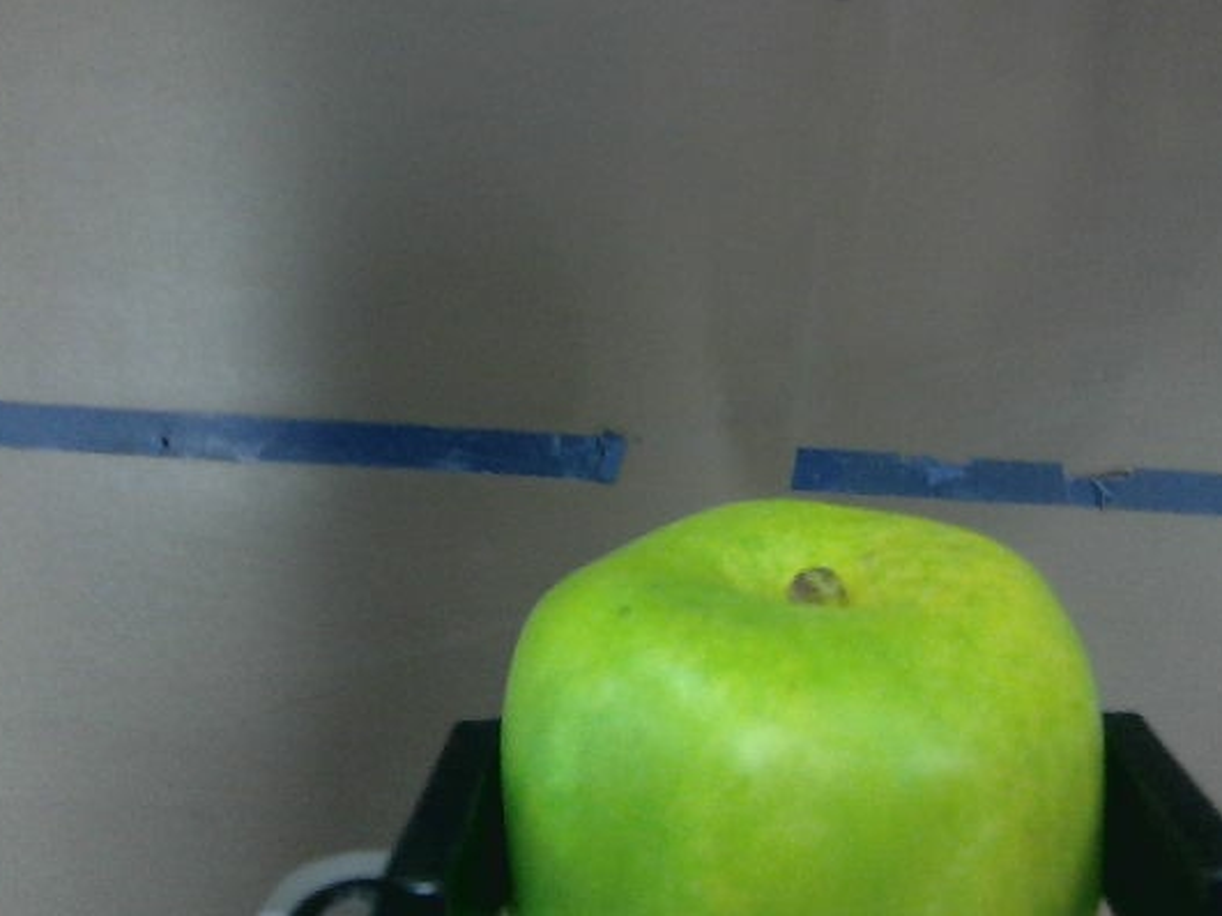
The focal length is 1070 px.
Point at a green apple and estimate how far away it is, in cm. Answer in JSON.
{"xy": [785, 707], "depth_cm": 13.2}
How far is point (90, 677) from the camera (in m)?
0.230
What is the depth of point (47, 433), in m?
0.218
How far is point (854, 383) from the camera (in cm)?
22.4
